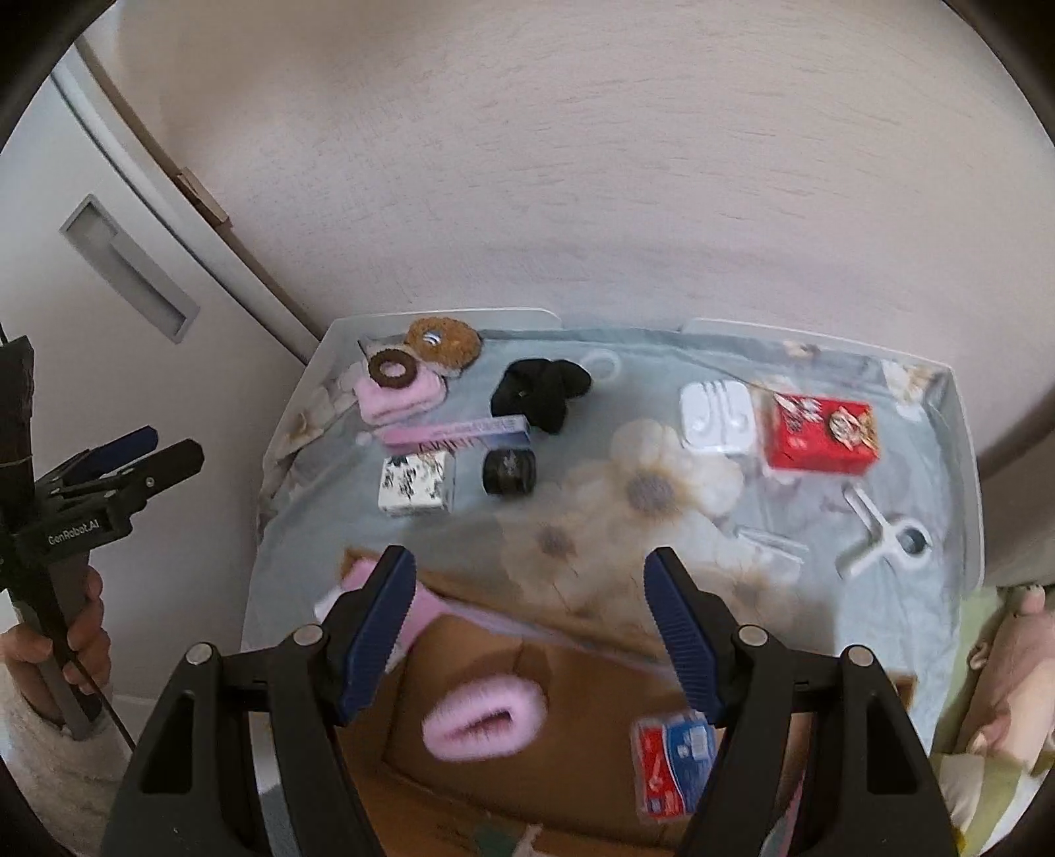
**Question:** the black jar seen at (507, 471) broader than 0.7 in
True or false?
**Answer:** True

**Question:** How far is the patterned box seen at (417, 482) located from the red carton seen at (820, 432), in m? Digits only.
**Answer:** 0.310

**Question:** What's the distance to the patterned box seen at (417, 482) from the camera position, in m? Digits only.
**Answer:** 0.319

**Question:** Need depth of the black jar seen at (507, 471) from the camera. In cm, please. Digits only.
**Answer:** 28.9

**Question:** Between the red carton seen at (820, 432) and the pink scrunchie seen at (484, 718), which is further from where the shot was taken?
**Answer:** red carton

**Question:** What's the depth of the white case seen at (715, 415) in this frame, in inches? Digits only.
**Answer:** 10.6

